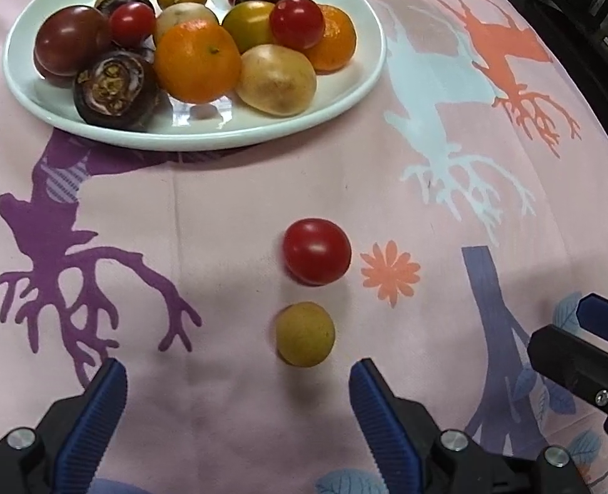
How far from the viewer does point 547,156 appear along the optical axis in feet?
0.874

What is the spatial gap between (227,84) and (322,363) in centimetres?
14.2

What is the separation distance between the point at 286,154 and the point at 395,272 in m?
0.086

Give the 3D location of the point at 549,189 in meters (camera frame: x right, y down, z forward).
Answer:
(0.192, -0.045, 0.252)

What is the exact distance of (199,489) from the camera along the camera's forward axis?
0.134 m

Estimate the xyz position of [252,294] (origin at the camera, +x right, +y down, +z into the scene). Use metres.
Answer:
(-0.023, 0.022, 0.173)

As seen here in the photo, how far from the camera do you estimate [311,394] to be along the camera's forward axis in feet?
0.533

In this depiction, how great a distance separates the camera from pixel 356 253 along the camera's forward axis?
19.6 centimetres

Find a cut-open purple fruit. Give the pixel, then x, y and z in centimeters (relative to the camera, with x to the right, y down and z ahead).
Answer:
(116,88), at (-8.5, -7.6, 15.4)

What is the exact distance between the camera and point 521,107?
0.927 feet

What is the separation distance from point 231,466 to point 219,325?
63mm

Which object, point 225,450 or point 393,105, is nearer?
point 225,450

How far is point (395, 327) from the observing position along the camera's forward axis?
0.604 feet

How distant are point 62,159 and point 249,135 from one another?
107 mm

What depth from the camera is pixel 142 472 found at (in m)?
0.131

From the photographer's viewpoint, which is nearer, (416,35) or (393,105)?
(393,105)

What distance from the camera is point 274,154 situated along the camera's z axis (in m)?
0.206

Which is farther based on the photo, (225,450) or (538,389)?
(538,389)
